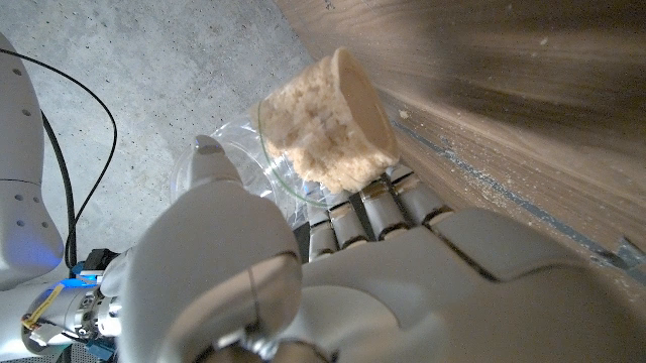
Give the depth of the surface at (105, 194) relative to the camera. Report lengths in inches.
32.6 in from the camera.

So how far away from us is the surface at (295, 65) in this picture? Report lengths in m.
Around 0.779 m.

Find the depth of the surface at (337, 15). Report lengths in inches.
The depth is 12.1 in.

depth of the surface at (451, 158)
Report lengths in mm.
Roughly 293 mm from the viewpoint.

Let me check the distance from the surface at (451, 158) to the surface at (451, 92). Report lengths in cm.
It comes to 12.2 cm.

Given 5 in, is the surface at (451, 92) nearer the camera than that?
no

